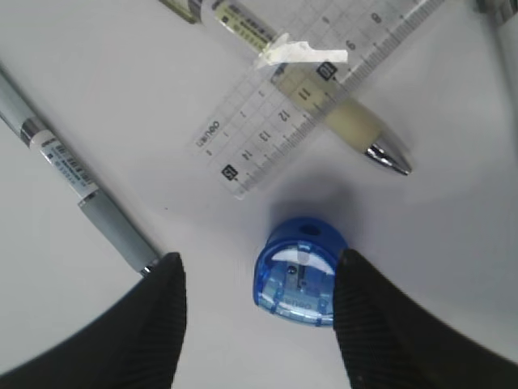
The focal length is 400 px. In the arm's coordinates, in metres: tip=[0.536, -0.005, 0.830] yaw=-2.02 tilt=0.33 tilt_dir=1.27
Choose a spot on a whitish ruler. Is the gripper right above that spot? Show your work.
Whitish ruler: pixel (256, 127)
Spot straight below the gripper: (288, 198)
Offset right in the picture ≈ -0.011 m
Offset up in the picture ≈ 0.030 m
Picture right, in the arm's axes = (cos(yaw), sin(yaw)) = (cos(-2.02), sin(-2.02)) = (-0.434, -0.901)
Picture up, in the arm's axes = (-sin(yaw), cos(yaw)) = (0.901, -0.434)
Move = offset right × picture right + offset up × picture up = -0.011 × (-0.434, -0.901) + 0.030 × (0.901, -0.434) = (0.032, -0.003) m
Target = tip + move = (0.536, -0.005) + (0.032, -0.003) = (0.568, -0.008) m
Distance to move = √(0.032² + (-0.003)²) = 0.032 m
Lined up (within 0.02 m)? 0.032 ≥ 0.02, so no
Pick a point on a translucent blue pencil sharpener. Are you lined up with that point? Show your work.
Translucent blue pencil sharpener: pixel (295, 267)
Spot straight below the gripper: (288, 198)
Offset right in the picture ≈ 0.008 m
Offset up in the picture ≈ -0.018 m
Picture right, in the arm's axes = (cos(yaw), sin(yaw)) = (cos(-2.02), sin(-2.02)) = (-0.434, -0.901)
Picture up, in the arm's axes = (-sin(yaw), cos(yaw)) = (0.901, -0.434)
Move = offset right × picture right + offset up × picture up = 0.008 × (-0.434, -0.901) + (-0.018) × (0.901, -0.434) = (-0.020, 0.001) m
Target = tip + move = (0.536, -0.005) + (-0.020, 0.001) = (0.516, -0.004) m
Distance to move = √((-0.020)² + 0.001²) = 0.02002 m
Lined up (within 0.02 m)? 0.02002 ≥ 0.02, so no
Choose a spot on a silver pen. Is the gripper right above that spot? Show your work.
Silver pen: pixel (98, 207)
Spot straight below the gripper: (288, 198)
Offset right in the picture ≈ -0.083 m
Offset up in the picture ≈ -0.014 m
Picture right, in the arm's axes = (cos(yaw), sin(yaw)) = (cos(-2.02), sin(-2.02)) = (-0.434, -0.901)
Picture up, in the arm's axes = (-sin(yaw), cos(yaw)) = (0.901, -0.434)
Move = offset right × picture right + offset up × picture up = -0.083 × (-0.434, -0.901) + (-0.014) × (0.901, -0.434) = (0.023, 0.081) m
Target = tip + move = (0.536, -0.005) + (0.023, 0.081) = (0.559, 0.076) m
Distance to move = √(0.023² + 0.081²) = 0.084 m
Lined up (within 0.02 m)? 0.084 ≥ 0.02, so no
